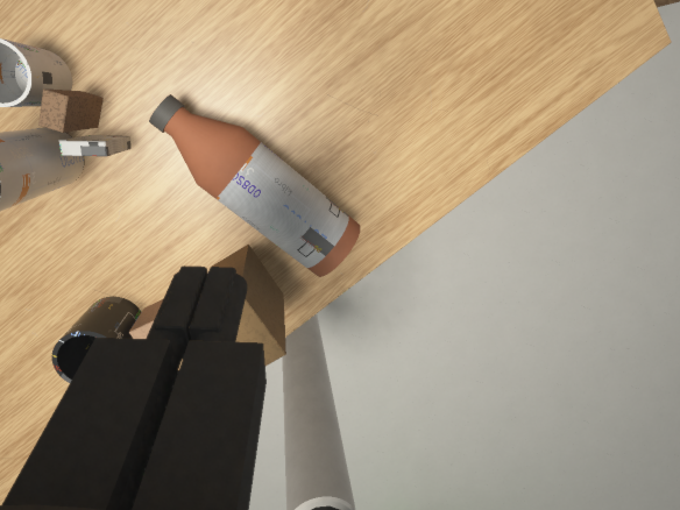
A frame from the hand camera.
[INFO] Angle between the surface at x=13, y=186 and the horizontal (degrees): 90 degrees
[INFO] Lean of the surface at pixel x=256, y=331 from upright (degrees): 90 degrees
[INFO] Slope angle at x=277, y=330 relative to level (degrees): 90 degrees
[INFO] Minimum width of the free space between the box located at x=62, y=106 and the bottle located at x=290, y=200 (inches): 2 inches
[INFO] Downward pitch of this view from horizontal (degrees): 68 degrees
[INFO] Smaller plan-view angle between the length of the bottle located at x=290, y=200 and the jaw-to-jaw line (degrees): 39 degrees
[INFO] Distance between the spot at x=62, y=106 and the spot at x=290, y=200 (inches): 7 inches
